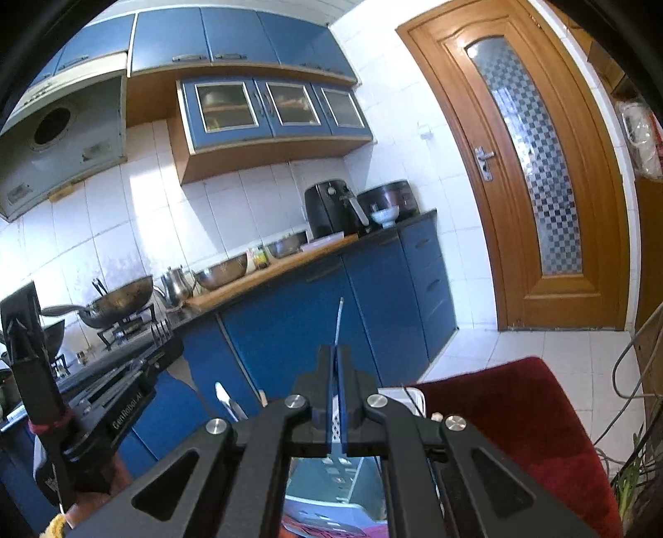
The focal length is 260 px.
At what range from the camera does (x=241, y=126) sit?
0.860 m

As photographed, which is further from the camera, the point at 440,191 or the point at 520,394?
the point at 440,191

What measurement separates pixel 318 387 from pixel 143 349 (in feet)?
1.979

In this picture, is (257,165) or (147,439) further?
(257,165)

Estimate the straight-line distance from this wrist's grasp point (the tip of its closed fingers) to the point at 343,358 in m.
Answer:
0.020

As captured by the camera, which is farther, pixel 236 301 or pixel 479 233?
pixel 479 233

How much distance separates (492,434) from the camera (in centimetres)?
25.1

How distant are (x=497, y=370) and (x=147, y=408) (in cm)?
78.9

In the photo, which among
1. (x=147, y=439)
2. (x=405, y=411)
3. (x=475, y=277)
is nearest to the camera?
(x=405, y=411)

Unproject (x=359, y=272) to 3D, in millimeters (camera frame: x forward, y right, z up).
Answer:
(958, 101, 56)

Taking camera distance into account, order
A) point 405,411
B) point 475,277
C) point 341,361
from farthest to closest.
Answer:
point 475,277 > point 341,361 > point 405,411

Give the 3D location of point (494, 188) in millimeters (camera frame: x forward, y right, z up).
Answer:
(1041, 833, 508)

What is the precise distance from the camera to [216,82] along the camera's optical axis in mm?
765

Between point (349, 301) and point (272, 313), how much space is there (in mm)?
308

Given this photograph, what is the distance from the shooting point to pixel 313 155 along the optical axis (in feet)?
4.551

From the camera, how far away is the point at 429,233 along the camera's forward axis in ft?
4.365

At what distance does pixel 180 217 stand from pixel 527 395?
1314 mm

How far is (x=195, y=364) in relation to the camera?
1.874 feet

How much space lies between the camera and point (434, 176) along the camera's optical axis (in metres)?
1.268

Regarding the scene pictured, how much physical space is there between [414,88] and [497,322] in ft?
4.870

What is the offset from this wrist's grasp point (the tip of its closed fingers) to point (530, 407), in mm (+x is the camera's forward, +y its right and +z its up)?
(124, 284, -136)

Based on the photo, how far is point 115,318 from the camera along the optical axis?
1.870 ft

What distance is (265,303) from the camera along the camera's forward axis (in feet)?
2.330

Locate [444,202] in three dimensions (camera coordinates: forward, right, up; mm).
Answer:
(1298, 638, 485)

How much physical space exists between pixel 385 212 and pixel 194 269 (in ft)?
3.027

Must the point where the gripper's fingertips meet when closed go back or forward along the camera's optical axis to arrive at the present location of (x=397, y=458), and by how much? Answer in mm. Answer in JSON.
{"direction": "back", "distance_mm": 76}

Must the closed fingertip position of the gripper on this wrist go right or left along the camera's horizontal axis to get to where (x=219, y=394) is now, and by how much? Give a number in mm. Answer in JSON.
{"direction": "left", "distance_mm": 119}
